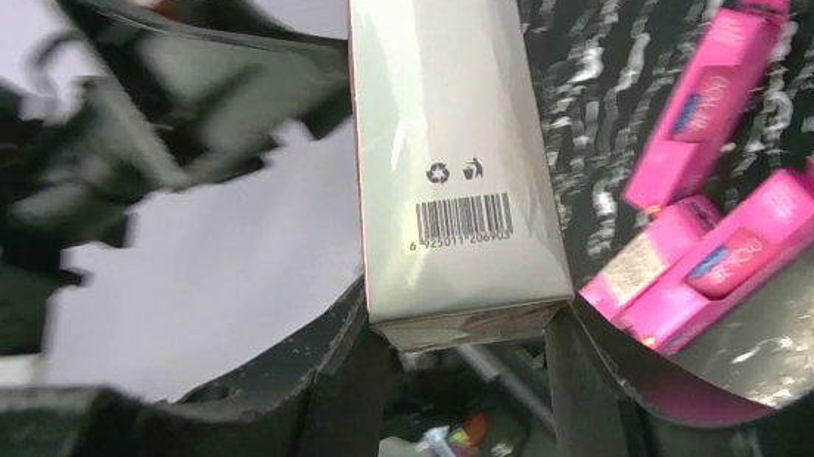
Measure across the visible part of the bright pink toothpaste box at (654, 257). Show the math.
Actual size ≈ 3.5 cm
Endpoints: (636, 238), (666, 270)
Size in pixels = √((666 − 636)² + (270 − 238)²) = 44 px
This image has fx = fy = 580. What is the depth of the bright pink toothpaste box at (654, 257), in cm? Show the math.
Depth = focal length × actual size ÷ size in pixels = 580 × 3.5 ÷ 44 = 46.1 cm
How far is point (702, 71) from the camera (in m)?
0.43
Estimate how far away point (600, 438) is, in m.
0.07
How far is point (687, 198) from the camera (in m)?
0.44
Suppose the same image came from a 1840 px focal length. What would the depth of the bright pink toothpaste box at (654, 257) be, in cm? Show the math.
Depth = focal length × actual size ÷ size in pixels = 1840 × 3.5 ÷ 44 = 146.4 cm
